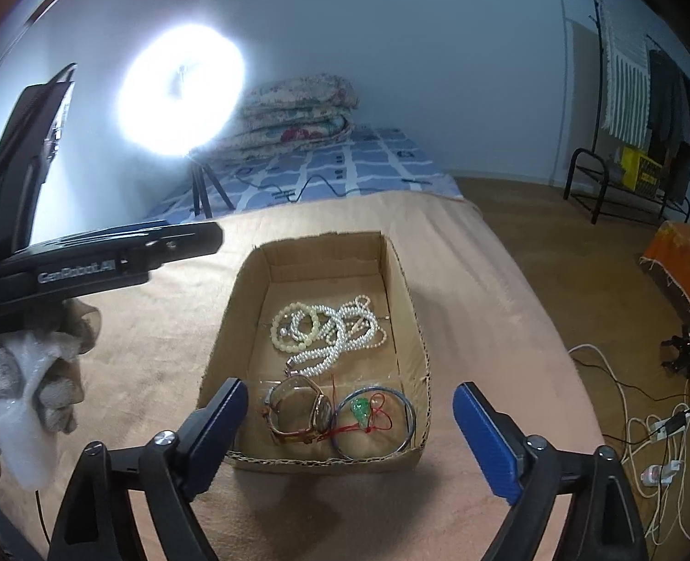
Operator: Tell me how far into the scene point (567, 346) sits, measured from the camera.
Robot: 61.0cm
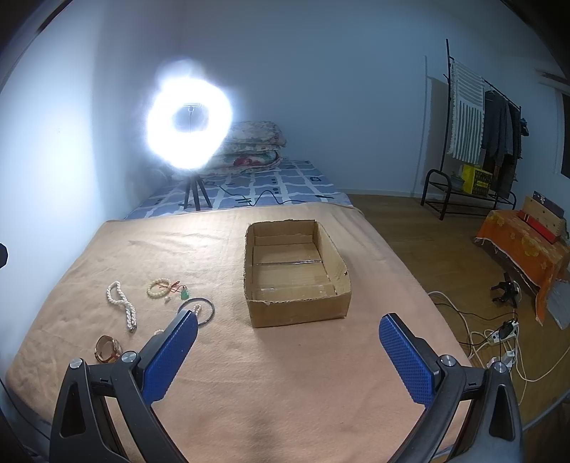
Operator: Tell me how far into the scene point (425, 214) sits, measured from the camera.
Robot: 162.0cm
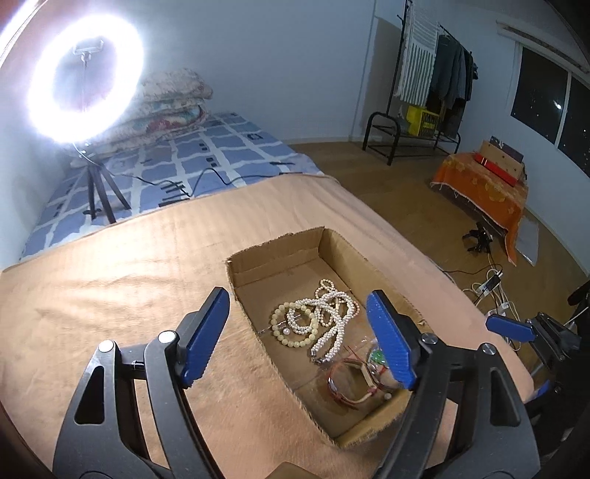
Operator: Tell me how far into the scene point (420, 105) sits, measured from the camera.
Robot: 161.3cm
